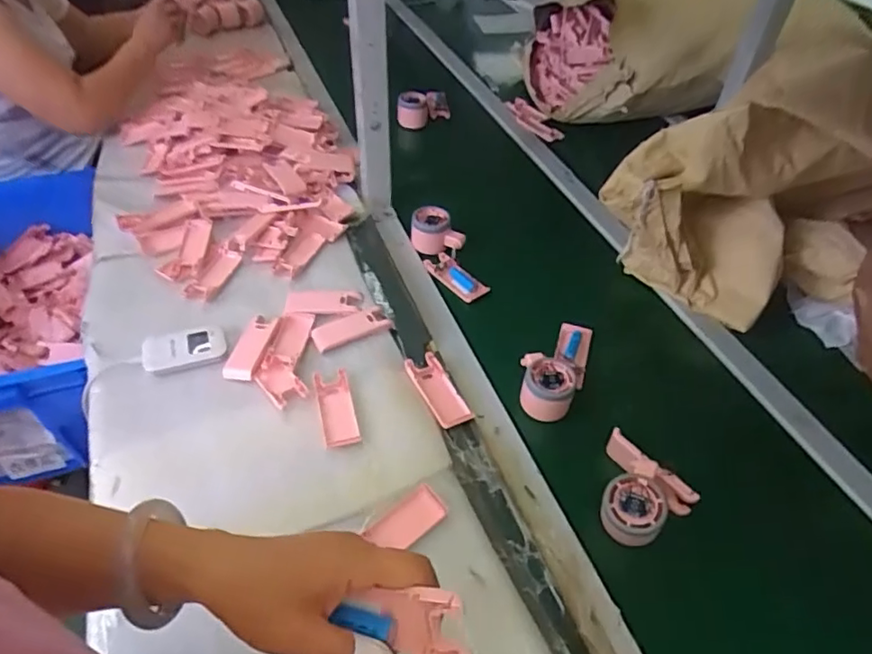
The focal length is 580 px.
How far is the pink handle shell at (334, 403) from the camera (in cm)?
64.9
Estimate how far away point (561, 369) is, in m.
0.69
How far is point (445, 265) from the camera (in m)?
0.83
